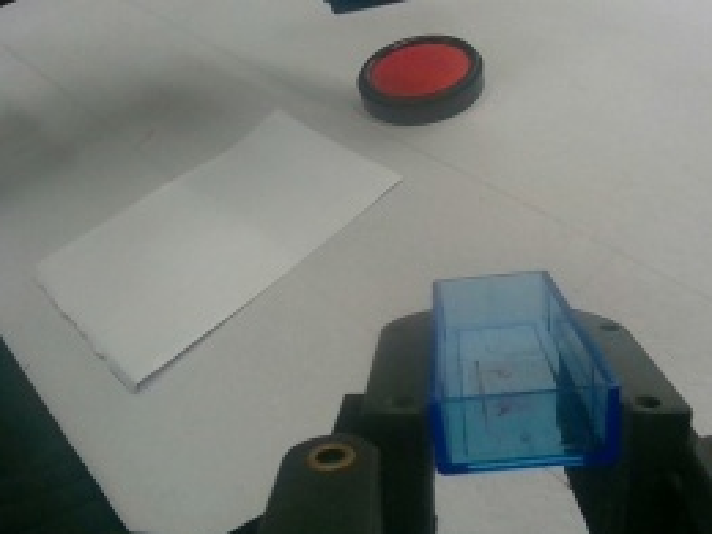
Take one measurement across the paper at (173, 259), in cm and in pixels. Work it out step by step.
Real size ~ 14.9 cm
Edges: (82, 329), (331, 141)
Size in pixels = sqrt((331 - 82)**2 + (329 - 141)**2) = 312 px
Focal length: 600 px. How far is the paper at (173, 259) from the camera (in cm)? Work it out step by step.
Distance = focal length * real size / size in pixels = 600 * 14.9 / 312 = 28.7 cm
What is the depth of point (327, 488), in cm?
6.5
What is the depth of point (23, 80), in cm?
40.2
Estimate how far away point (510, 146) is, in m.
0.291
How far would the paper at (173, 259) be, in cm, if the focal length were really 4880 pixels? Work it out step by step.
Distance = focal length * real size / size in pixels = 4880 * 14.9 / 312 = 233.1 cm
